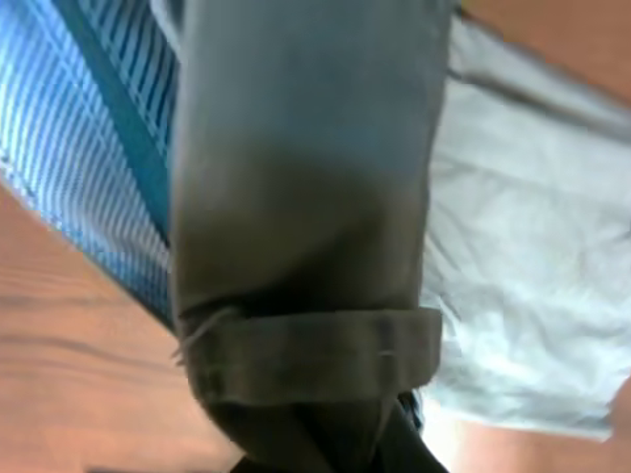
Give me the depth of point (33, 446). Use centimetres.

44.7cm.

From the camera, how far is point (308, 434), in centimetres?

6.5cm.

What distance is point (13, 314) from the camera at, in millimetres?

403mm.

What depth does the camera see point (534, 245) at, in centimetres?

32.3cm.

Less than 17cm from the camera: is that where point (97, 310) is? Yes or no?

No.

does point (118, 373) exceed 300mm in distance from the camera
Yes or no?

Yes.

